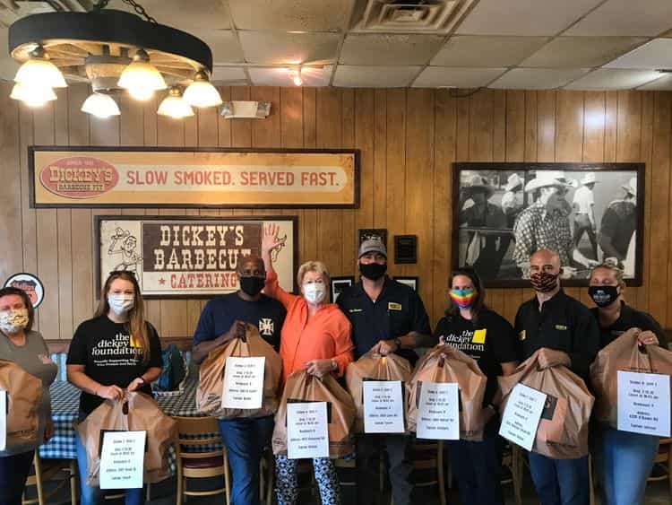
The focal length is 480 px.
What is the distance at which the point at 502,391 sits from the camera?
7.68 feet

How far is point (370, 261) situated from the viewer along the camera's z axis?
2.71 meters

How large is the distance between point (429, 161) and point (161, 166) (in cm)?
216

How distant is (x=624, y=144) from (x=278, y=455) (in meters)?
3.72

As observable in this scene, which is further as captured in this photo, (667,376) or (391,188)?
(391,188)

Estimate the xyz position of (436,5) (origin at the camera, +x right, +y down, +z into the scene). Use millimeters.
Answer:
(524, -1281, 2516)

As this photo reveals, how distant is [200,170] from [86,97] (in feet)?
3.45

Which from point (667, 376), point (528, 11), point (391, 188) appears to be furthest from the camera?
point (391, 188)

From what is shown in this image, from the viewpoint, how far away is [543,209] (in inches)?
159

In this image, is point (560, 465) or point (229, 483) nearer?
point (560, 465)

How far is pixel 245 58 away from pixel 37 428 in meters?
2.48

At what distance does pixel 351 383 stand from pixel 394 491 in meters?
0.68

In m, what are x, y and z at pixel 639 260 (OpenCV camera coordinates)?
(2.56, 0.07, 4.08)

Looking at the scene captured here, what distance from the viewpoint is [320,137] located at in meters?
3.93

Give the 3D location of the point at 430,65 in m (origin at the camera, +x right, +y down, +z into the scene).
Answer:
(0.67, -1.32, 3.44)

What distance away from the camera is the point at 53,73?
6.12 feet

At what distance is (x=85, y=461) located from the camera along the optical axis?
89.0 inches

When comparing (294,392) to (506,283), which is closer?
(294,392)

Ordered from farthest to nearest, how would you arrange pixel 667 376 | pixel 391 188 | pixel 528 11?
pixel 391 188
pixel 528 11
pixel 667 376

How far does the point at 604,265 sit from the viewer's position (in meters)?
2.55

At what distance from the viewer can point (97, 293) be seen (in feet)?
12.7

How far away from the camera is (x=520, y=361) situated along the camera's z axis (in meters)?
2.43

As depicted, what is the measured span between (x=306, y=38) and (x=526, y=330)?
209 cm
